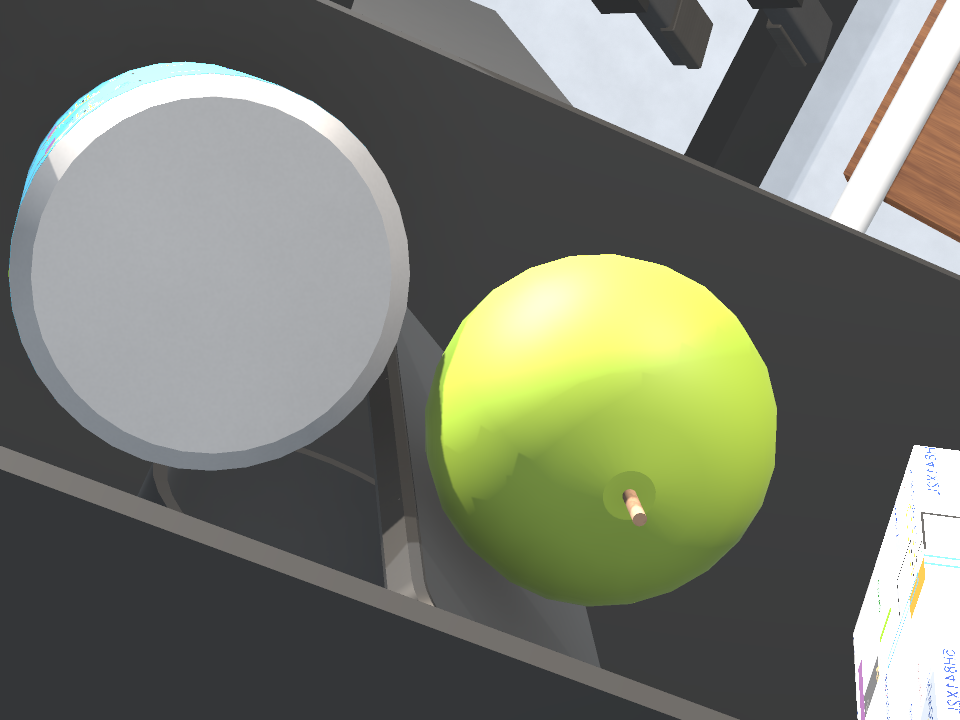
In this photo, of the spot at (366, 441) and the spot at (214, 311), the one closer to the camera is the spot at (214, 311).
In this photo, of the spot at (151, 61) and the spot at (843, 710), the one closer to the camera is the spot at (151, 61).
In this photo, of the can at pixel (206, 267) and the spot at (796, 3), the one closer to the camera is the can at pixel (206, 267).
